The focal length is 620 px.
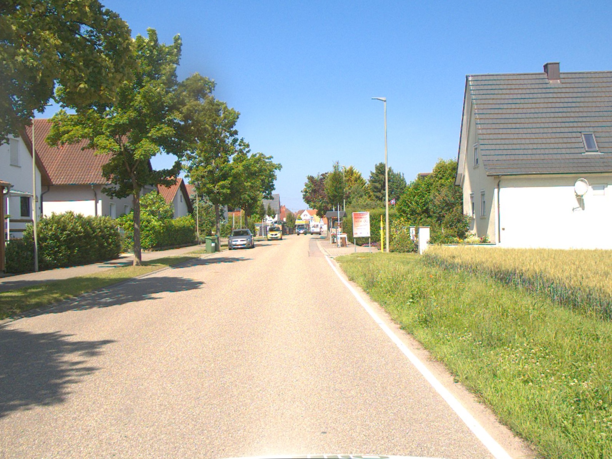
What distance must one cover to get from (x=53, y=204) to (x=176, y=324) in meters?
36.7

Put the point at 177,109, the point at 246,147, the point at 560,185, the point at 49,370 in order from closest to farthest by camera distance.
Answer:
the point at 49,370 → the point at 177,109 → the point at 560,185 → the point at 246,147

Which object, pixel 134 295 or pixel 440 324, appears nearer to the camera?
pixel 440 324

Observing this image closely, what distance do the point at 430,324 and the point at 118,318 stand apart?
5521 mm

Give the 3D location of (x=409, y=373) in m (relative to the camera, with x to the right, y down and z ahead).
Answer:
(1.12, 1.48, 6.66)

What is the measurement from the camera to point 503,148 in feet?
111

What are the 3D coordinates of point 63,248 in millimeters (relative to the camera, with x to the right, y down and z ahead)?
(-10235, 784, 26076)

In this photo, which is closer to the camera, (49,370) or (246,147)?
(49,370)

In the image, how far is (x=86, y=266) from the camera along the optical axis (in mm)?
27820

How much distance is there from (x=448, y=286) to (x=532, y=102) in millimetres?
26702

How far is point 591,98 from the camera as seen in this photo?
35309 mm

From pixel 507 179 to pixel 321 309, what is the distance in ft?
78.3

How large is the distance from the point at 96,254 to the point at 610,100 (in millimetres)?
29357

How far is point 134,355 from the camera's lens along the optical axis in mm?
7509

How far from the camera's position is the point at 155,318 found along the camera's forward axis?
10624 millimetres

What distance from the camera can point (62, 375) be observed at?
6555mm

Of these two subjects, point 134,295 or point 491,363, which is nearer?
point 491,363

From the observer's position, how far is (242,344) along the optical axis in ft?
26.6

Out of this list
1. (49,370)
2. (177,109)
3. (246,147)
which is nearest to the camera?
(49,370)

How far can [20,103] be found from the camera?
15066 millimetres

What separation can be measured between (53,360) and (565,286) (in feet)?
27.7

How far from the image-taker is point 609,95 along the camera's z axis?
116 feet

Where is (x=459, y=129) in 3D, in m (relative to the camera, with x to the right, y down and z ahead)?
(9.57, -5.94, 38.35)
